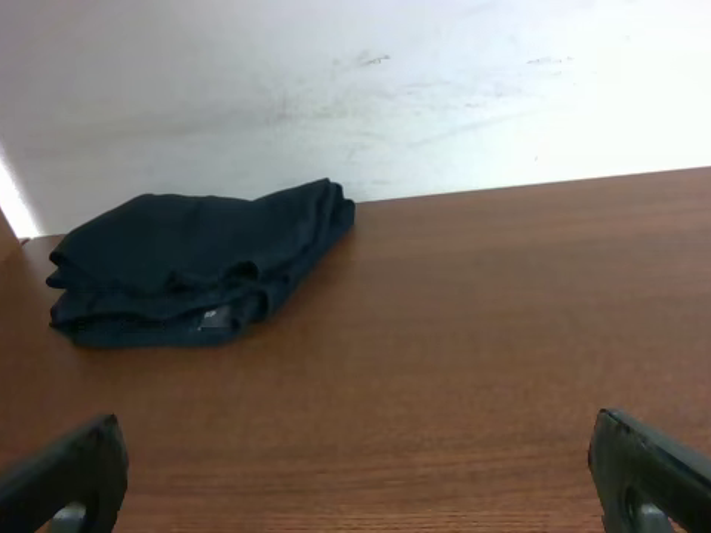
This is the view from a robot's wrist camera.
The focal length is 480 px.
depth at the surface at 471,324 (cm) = 39
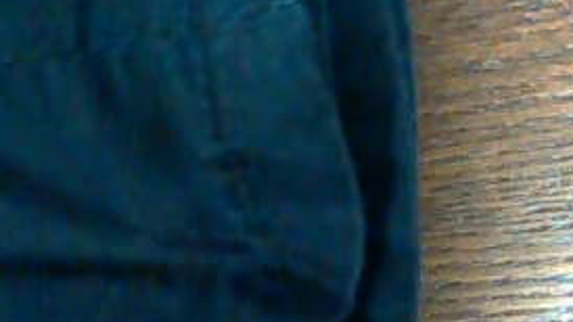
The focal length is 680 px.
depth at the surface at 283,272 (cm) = 9
